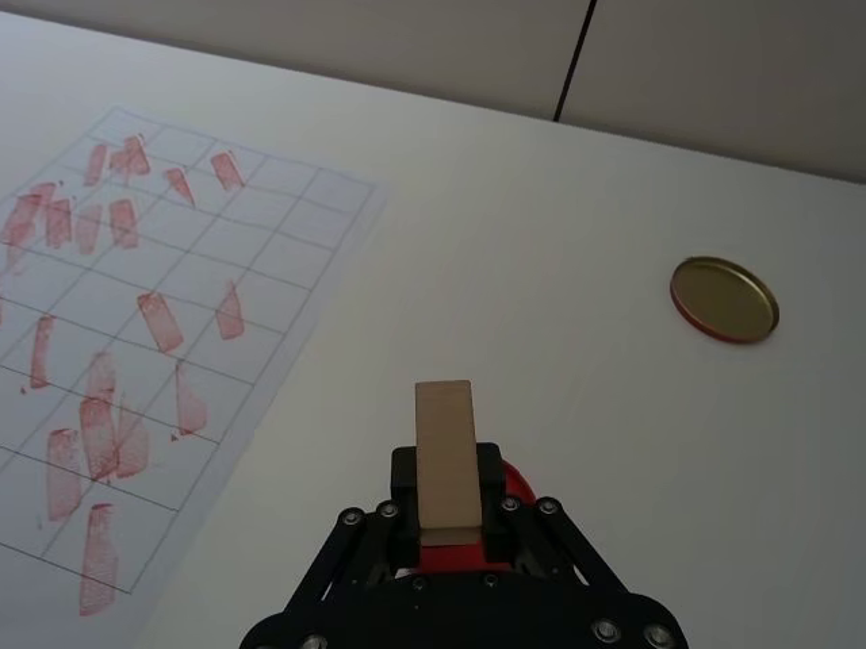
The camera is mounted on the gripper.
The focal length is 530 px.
Input: Give me the range from the camera to the stamp. Tell me briefly.
Output: The stamp is at a depth of 15.8cm.
Input: Give me the range from the camera to the paper. Tell me briefly.
Output: The paper is at a depth of 28.0cm.
Input: Give me the range from the camera to the flat gold-yellow disc. Tell me briefly.
Output: The flat gold-yellow disc is at a depth of 32.6cm.
